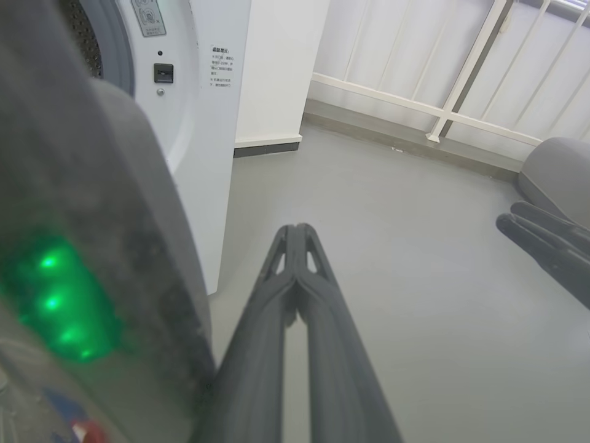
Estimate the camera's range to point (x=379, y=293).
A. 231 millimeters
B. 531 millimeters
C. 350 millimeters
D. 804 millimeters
D.
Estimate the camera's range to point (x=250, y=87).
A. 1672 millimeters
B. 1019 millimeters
B.
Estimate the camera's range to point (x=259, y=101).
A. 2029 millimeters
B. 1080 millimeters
B.
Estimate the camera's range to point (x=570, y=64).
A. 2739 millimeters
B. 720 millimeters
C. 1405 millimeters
C.
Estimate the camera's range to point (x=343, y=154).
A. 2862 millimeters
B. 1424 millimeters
B.
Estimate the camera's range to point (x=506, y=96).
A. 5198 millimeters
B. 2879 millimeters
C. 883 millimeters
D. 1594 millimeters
D.
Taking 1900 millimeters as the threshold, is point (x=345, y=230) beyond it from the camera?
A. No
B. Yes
A.
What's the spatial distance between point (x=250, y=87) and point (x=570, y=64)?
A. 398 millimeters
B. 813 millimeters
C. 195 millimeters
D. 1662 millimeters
D.
